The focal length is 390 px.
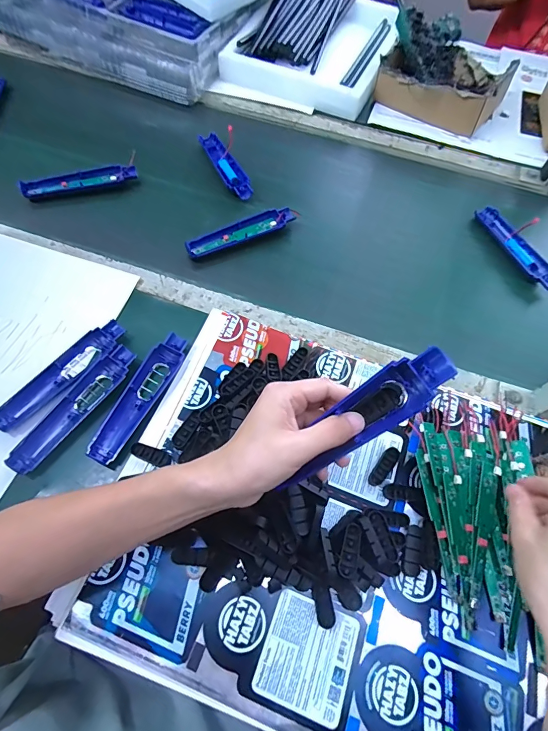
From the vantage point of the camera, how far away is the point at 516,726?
33.6 cm

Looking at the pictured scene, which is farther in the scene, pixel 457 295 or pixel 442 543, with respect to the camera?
pixel 457 295

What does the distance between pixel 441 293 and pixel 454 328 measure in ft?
0.186

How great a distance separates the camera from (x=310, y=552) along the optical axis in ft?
1.219

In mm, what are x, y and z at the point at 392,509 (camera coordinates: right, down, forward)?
(128, 154, 417)

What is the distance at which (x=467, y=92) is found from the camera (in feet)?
2.173

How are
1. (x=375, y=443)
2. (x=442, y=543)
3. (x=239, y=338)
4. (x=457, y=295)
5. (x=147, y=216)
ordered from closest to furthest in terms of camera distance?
(x=442, y=543)
(x=375, y=443)
(x=239, y=338)
(x=457, y=295)
(x=147, y=216)

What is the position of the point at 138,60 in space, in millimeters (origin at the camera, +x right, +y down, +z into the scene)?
(-256, -576, 733)

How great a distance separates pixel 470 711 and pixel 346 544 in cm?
16.8

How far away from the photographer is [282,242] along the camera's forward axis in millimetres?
595

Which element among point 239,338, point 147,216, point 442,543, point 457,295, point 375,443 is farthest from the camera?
point 147,216

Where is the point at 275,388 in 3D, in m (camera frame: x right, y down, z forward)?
(0.001, 0.019, 0.312)

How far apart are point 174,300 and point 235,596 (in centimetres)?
36.7

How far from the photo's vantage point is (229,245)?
0.583m

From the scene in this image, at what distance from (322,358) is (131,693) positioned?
0.424 meters

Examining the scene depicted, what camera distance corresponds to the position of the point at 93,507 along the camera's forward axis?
0.308 meters

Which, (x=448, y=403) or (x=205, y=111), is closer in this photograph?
(x=448, y=403)

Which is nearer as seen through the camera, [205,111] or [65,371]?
[65,371]

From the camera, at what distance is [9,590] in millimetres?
301

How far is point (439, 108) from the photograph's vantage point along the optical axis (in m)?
0.698

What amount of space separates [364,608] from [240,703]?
13.5 centimetres

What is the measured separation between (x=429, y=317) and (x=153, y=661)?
52.9 centimetres

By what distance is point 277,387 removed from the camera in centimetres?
31.2
